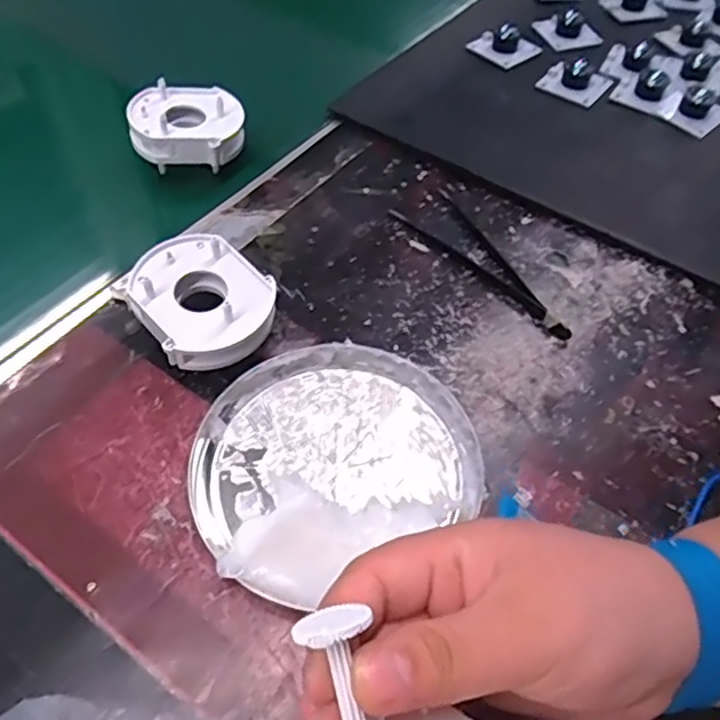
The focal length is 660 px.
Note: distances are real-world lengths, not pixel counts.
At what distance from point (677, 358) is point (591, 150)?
0.166 m

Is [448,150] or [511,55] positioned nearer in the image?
[448,150]

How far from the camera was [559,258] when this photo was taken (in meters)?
0.391

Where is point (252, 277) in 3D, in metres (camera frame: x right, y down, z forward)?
(-0.055, -0.042, 0.334)

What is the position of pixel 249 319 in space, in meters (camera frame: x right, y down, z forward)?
(-0.054, -0.020, 0.320)

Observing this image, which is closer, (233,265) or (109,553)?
(109,553)

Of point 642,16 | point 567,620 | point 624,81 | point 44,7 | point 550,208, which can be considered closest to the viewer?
point 567,620

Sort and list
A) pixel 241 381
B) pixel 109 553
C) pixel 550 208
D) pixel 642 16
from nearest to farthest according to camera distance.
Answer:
pixel 109 553, pixel 241 381, pixel 550 208, pixel 642 16

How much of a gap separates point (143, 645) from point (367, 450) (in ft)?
0.409

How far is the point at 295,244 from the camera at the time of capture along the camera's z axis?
395 millimetres

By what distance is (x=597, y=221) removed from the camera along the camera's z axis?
0.401m

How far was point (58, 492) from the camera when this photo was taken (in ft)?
0.966

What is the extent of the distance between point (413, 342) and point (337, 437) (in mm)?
71

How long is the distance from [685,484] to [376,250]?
20.6cm

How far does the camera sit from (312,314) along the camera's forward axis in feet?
1.191

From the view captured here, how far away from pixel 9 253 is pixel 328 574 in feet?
2.331

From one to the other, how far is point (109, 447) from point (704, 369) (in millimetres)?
302

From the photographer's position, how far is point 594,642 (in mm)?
174

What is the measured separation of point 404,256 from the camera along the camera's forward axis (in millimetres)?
390

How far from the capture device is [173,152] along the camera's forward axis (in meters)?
0.409

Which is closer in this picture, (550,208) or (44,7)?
(550,208)

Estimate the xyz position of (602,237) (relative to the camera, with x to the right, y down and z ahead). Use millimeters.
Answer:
(147, -74, 397)

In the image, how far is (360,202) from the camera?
420 mm
